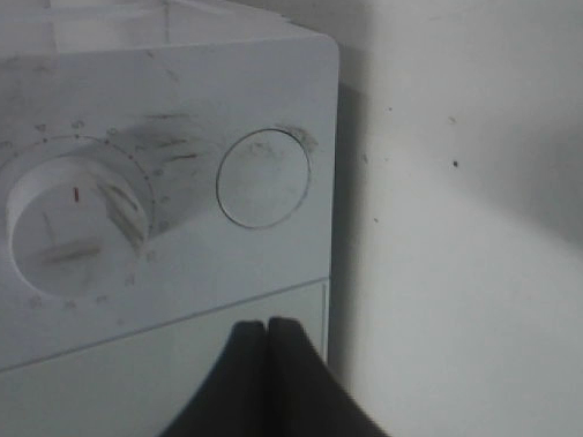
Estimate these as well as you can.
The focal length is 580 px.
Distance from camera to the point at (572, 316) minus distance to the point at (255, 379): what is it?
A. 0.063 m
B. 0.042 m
A
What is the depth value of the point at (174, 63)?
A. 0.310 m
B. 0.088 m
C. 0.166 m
C
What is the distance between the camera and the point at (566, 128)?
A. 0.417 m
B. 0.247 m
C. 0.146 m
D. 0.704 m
C
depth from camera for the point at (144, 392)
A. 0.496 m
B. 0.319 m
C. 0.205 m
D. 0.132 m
C
